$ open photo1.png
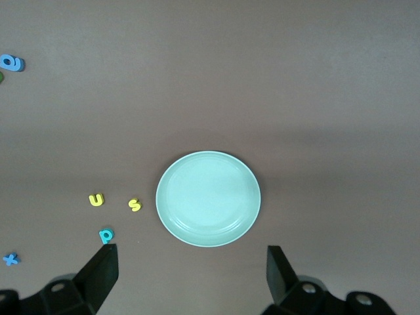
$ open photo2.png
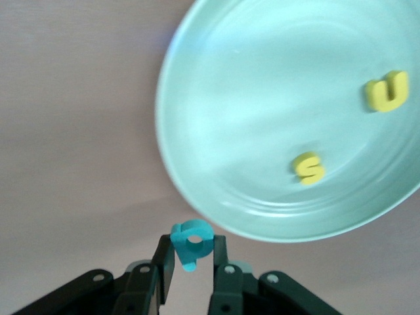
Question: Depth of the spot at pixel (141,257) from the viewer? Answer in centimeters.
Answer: 24.0 centimetres.

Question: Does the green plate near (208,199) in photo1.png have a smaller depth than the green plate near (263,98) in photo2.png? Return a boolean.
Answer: False

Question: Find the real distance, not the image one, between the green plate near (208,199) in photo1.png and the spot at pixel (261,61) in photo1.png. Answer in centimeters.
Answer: 27.1 centimetres.

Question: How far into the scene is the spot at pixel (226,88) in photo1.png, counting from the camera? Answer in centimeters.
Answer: 44.3 centimetres.

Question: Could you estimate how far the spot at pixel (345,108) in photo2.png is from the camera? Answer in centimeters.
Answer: 17.7 centimetres.

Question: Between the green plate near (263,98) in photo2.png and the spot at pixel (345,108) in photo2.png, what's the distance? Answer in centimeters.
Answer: 5.9 centimetres.

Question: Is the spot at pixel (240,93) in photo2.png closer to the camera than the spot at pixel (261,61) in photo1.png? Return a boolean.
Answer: True

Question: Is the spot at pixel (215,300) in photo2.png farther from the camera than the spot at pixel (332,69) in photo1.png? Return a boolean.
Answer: False

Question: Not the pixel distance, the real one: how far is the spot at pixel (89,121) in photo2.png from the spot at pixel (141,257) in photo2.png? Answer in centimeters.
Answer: 13.7 centimetres.

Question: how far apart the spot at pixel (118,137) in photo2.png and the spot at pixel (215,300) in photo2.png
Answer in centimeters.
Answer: 13.3 centimetres.

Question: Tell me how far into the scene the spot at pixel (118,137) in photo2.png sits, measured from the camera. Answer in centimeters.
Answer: 18.4 centimetres.

